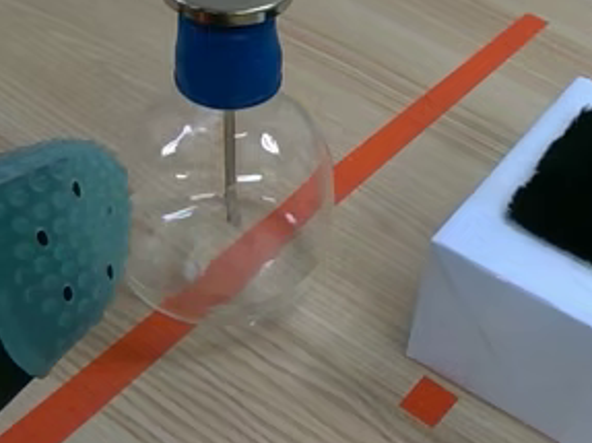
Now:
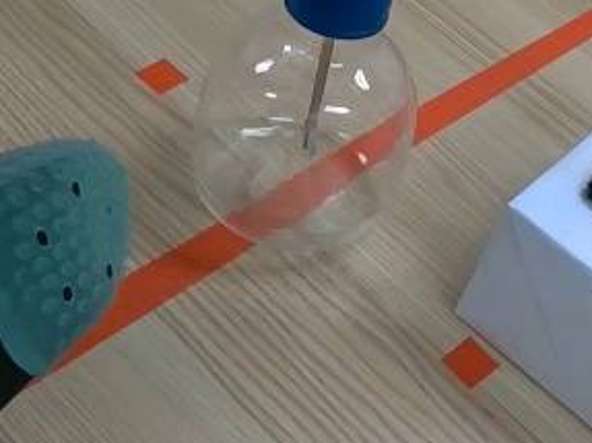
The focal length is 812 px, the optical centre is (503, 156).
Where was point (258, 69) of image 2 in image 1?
[165, 151]
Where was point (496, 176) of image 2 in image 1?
[430, 212]
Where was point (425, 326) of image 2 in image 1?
[379, 374]
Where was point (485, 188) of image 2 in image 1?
[422, 226]
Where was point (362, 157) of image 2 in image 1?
[290, 218]
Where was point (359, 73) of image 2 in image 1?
[266, 137]
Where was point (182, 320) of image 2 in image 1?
[131, 415]
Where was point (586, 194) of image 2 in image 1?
[509, 215]
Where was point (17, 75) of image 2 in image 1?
out of view
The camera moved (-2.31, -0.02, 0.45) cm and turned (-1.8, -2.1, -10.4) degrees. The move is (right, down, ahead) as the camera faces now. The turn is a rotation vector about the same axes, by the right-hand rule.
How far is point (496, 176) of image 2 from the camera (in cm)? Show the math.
Same point in image 1: (430, 212)
Lens distortion: small
With the camera's turn undone = (430, 212) rotated by (1.8, 2.1, 10.4) degrees = (453, 175)
Disparity in x = 453 - 496 = -43 px
Pixels from centre = 453 - 503 = -50 px
Depth = (focal length * move right - pixels from centre * move ahead) / disparity = (812 * (-2.31) - (-50) * 0.45) / (-43) = (-1875.72 - (-22.5)) / (-43) = -1853.22 / (-43) = 43.1 cm
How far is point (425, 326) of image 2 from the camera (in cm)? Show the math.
Same point in image 1: (379, 374)
Lens distortion: small
With the camera's turn undone = (379, 374) rotated by (1.8, 2.1, 10.4) degrees = (375, 323)
Disparity in x = 375 - 425 = -50 px
Pixels from centre = 375 - 503 = -128 px
Depth = (focal length * move right - pixels from centre * move ahead) / disparity = (812 * (-2.31) - (-128) * 0.45) / (-50) = (-1875.72 - (-57.6)) / (-50) = -1818.12 / (-50) = 36.4 cm
